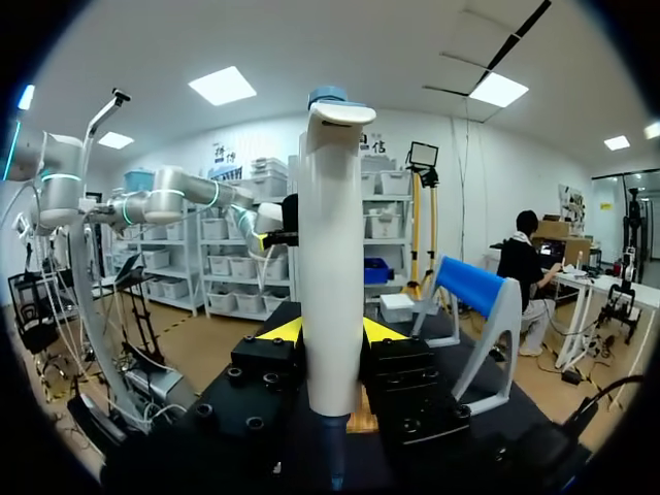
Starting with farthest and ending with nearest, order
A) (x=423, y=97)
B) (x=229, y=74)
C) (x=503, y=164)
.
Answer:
1. (x=503, y=164)
2. (x=423, y=97)
3. (x=229, y=74)

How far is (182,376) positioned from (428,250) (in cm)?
265.8

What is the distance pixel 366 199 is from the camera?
6.627ft

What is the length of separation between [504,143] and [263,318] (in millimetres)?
4094

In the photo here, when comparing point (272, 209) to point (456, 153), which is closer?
point (272, 209)

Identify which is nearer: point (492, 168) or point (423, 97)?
point (423, 97)

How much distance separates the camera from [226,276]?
2221 millimetres

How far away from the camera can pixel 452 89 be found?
5.703 ft

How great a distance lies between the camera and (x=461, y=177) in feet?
7.907

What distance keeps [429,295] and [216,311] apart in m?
2.497

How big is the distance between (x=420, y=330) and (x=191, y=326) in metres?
2.444

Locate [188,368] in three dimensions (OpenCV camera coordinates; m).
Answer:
(-1.195, 1.047, 1.250)

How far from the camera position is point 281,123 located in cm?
255.0

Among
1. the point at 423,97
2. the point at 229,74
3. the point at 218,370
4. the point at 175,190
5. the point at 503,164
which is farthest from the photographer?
the point at 503,164

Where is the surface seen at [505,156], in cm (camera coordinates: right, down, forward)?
(256.5, -126.4, 231.4)

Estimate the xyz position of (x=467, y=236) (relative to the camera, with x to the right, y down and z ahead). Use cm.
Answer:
(173.9, -5.4, 245.9)

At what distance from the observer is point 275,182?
215.3cm

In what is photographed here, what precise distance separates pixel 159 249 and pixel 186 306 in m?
1.240

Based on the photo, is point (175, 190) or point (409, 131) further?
point (409, 131)

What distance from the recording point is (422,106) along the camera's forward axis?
225.4cm

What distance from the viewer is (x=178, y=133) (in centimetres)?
251.8

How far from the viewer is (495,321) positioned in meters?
0.230

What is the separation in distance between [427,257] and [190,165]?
364.2cm
